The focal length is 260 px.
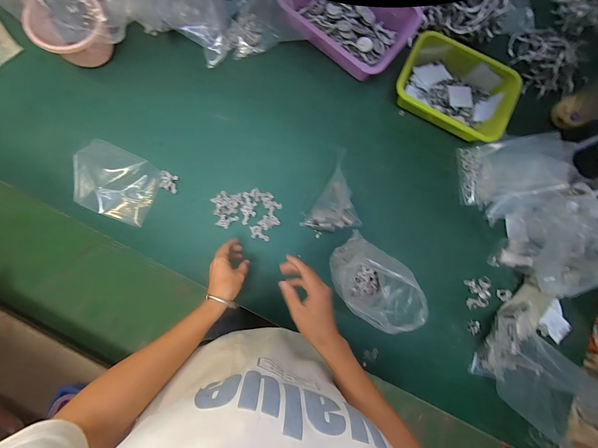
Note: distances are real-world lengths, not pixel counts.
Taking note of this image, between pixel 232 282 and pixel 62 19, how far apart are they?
2.097 ft

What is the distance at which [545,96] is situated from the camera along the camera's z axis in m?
0.688

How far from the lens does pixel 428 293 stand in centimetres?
62.5

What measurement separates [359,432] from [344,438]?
0.057 ft

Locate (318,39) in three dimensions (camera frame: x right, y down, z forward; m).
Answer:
(0.046, -0.438, 0.614)

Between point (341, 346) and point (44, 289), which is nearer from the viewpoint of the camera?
point (341, 346)

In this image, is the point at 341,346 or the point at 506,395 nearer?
the point at 341,346

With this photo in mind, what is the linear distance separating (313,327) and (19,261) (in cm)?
159.7

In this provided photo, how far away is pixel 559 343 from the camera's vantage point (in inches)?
23.98

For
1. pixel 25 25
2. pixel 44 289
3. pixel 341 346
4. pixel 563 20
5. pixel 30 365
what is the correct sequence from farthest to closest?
pixel 44 289 > pixel 30 365 > pixel 563 20 > pixel 25 25 > pixel 341 346

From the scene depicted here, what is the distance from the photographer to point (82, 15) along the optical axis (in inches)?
20.62

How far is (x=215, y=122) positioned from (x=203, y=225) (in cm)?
25.3

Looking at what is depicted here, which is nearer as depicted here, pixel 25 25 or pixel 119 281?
pixel 25 25

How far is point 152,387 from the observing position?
331 mm

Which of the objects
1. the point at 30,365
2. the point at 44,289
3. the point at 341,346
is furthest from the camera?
the point at 44,289

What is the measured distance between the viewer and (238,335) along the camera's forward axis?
0.426 meters

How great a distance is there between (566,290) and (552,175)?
25.3 cm

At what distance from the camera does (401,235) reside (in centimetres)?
65.9

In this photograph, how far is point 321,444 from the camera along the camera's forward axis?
0.191 meters

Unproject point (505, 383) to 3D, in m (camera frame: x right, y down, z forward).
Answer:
(0.444, 0.343, 0.559)

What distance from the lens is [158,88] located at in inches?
24.14

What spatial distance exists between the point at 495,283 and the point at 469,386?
0.244 m

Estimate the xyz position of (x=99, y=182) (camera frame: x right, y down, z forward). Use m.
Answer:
(-0.448, -0.094, 0.582)
